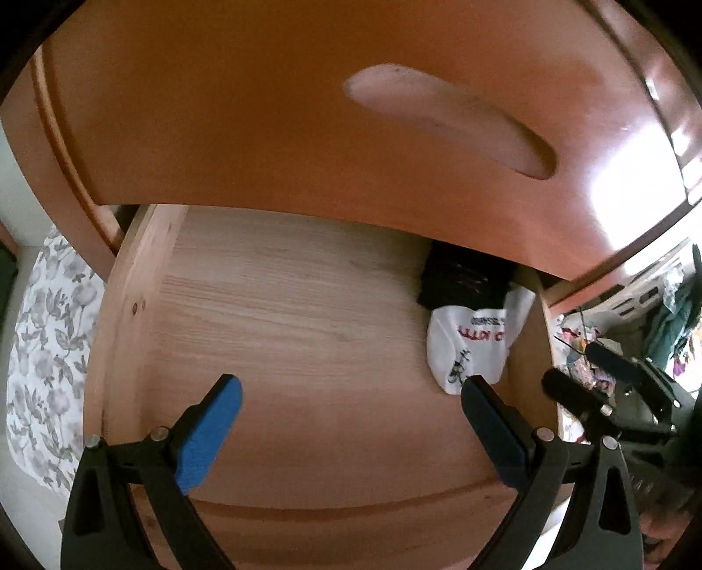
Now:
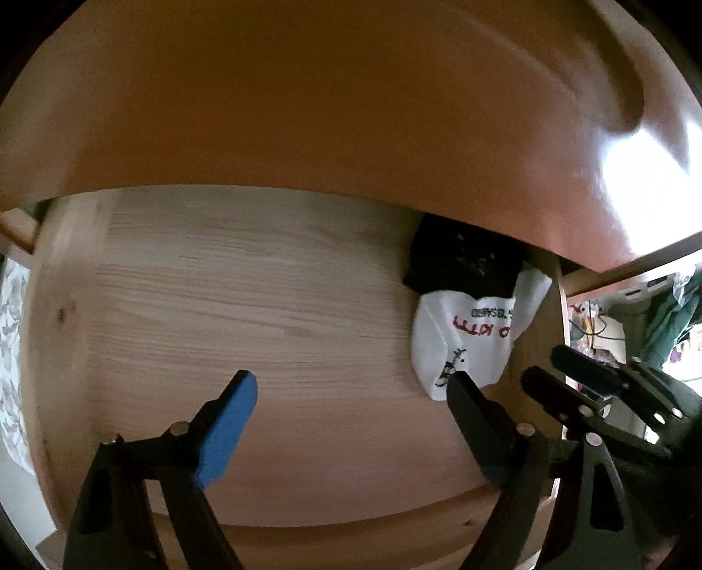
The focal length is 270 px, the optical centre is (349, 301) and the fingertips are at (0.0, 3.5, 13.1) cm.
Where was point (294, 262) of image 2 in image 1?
[332, 284]
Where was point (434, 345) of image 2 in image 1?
[444, 348]
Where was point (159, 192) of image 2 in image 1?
[220, 223]
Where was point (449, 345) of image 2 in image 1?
[456, 348]
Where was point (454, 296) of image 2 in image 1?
[457, 310]
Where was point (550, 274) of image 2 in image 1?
[533, 289]
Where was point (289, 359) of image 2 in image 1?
[324, 357]
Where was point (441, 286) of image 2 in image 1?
[447, 303]
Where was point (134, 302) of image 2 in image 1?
[193, 307]
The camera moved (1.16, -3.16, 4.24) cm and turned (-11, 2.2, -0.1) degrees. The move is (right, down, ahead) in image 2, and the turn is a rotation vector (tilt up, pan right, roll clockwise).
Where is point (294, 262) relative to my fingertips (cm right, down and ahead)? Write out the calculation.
Same point in image 1: (332, 284)
Lens distortion: small
Without the rotation = (332, 284) rotated by (11, -2.2, 0.1) degrees = (321, 230)
Parallax in y = 230 - 262 = -32 px
Pixels from centre = 230 - 301 = -71 px
Depth = (focal length · move down - pixels from centre · move ahead) / parallax = (270 · (-3.16) - (-71) · 4.24) / (-32) = (-853.2 - (-301.04)) / (-32) = -552.16 / (-32) = 17.3 cm
Right of the camera = (x - centre x) · depth / focal length = (294 - 349) · 17.3 / 270 = -3.5 cm
Down from the camera = (y - centre y) · depth / focal length = (262 - 301) · 17.3 / 270 = -2.5 cm
From the fingertips = (right, down, depth) - fingertips = (-3.5, -2.5, 17.3) - (0.0, 3.5, 13.1) = (-3.5, -6.0, 4.2) cm
Is that point where the fingertips would close? no
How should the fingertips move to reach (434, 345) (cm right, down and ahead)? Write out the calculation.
Same point in image 1: (444, 348)
Lens distortion: small
Without the rotation = (444, 348) rotated by (11, -2.2, 0.1) degrees = (431, 296)
Parallax in y = 296 - 345 = -49 px
Pixels from centre = 296 - 301 = -5 px
Depth = (focal length · move down - pixels from centre · move ahead) / parallax = (270 · (-3.16) - (-5) · 4.24) / (-49) = (-853.2 - (-21.2)) / (-49) = -832 / (-49) = 17.0 cm
Right of the camera ≈ 5.6 cm
Down from the camera ≈ 2.9 cm
From the fingertips = (right, down, depth) - fingertips = (5.6, 2.9, 17.0) - (0.0, 3.5, 13.1) = (5.6, -0.6, 3.9) cm
Is that point where the fingertips would close? no
